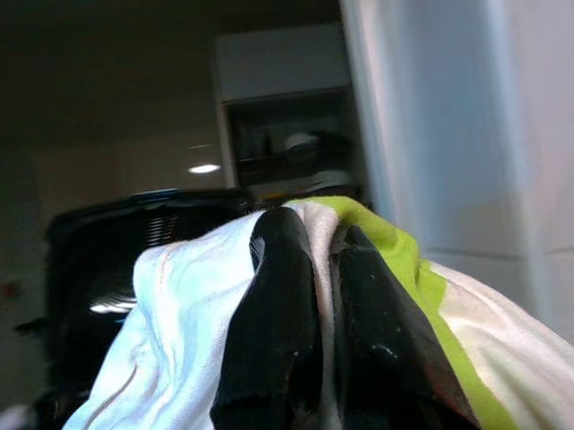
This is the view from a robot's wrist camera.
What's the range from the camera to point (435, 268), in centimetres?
About 11.7cm
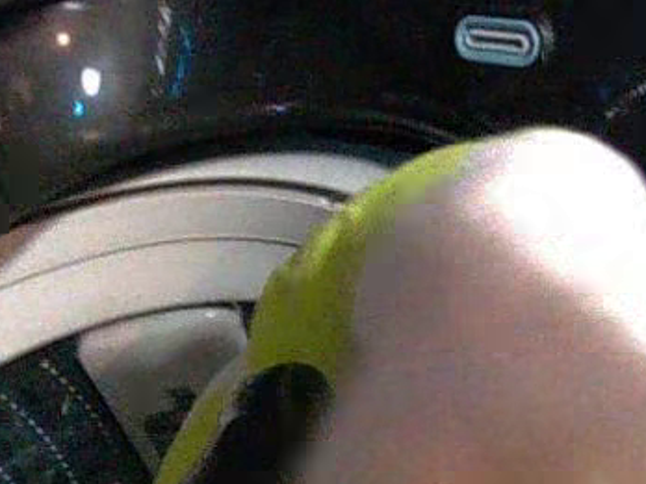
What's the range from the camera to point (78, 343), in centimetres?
About 45.8cm
